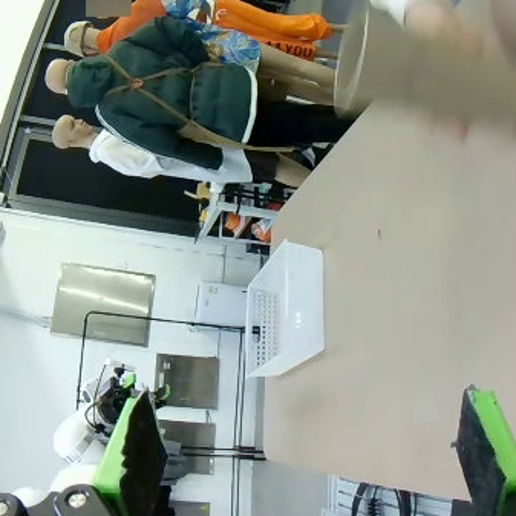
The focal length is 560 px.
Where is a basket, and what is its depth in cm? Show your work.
Position in the image: (287, 334)
Endpoints: (285, 242), (285, 371)
Size in the image = 371 − 242 = 129 px
Actual size ≈ 23.7 cm
Depth = focal length × actual size ÷ size in the image = 560 × 23.7 ÷ 129 = 102.9 cm
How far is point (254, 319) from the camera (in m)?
1.193
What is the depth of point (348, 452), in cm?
79.9
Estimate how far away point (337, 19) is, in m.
3.662
